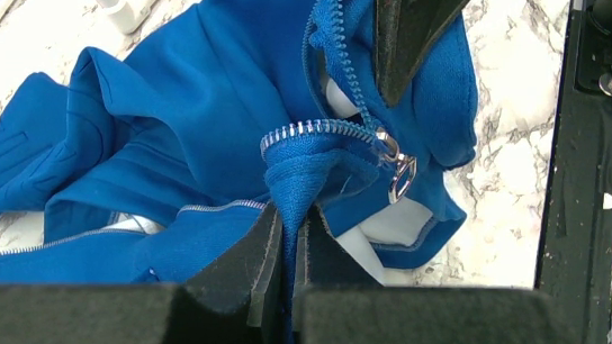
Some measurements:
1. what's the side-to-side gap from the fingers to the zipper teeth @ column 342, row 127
0.015 m to the right
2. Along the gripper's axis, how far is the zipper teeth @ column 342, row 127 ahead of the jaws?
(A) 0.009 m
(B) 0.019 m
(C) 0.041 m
(A)
